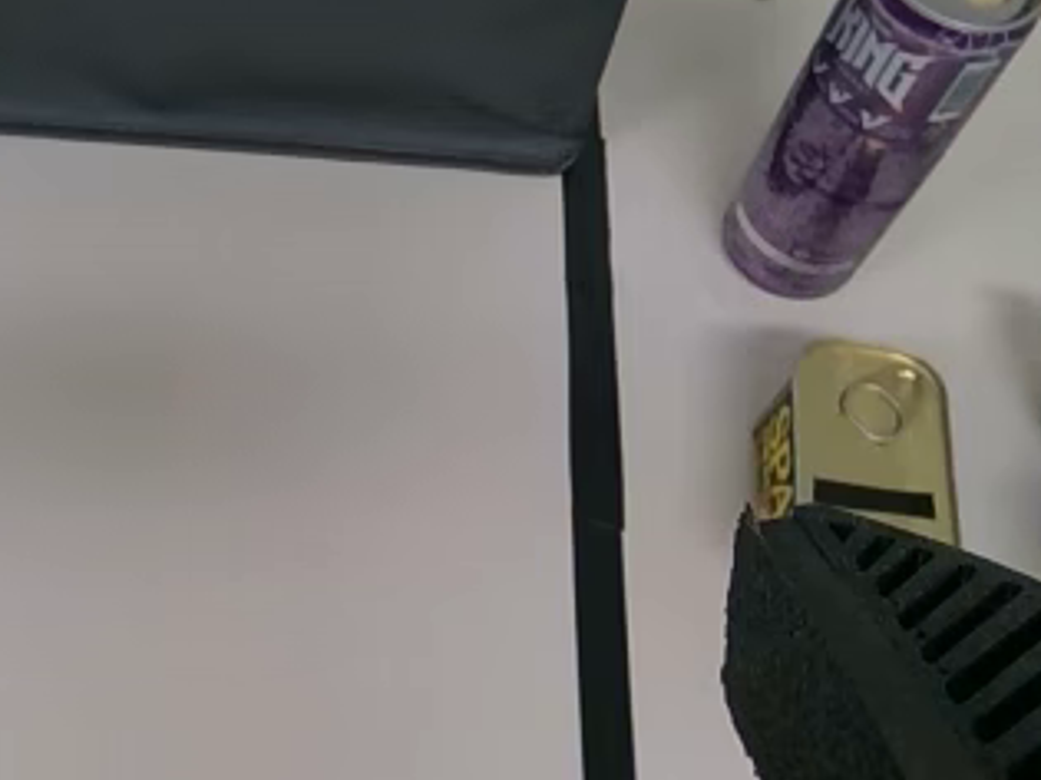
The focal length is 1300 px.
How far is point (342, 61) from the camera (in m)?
0.493
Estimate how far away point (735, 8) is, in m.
0.590
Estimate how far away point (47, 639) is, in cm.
44.1
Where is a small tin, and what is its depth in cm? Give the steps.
Location: (857, 431)
Edges: (759, 423), (949, 449)
Apparent span = sqrt((949 - 759)**2 + (449 - 423)**2) = 192 px
Actual span ~ 6.4 cm
Depth = focal length * actual span / apparent span = 1300 * 6.4 / 192 = 43.3 cm
